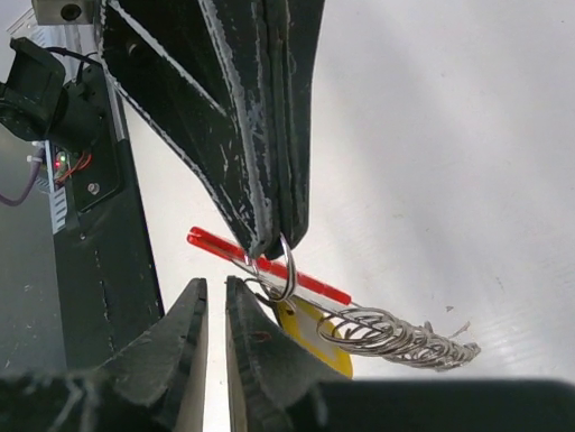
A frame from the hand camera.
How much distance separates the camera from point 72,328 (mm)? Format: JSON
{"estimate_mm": 494}
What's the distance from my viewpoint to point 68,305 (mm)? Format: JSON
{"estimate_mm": 505}
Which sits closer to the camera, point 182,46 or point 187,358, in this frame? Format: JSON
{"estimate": "point 187,358"}
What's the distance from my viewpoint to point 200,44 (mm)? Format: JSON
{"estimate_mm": 130}
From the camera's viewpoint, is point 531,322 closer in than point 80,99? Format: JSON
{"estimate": true}
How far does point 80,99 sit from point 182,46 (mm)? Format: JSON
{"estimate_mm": 488}
